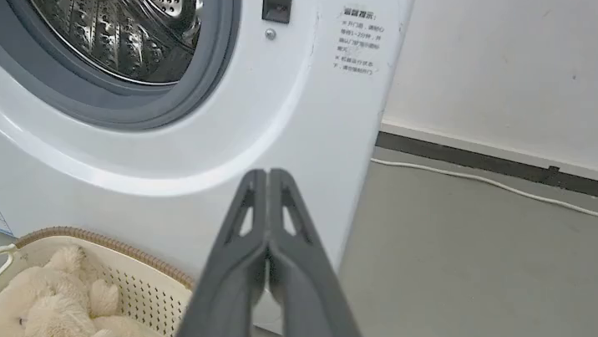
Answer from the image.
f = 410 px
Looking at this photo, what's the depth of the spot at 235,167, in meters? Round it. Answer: 0.42m
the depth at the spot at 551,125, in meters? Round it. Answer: 0.86m
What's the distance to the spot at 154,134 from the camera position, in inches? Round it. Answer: 17in
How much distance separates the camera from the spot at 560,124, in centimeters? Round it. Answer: 85cm
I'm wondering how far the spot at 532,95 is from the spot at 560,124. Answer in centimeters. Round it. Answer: 8cm
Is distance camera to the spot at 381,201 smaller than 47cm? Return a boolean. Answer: False
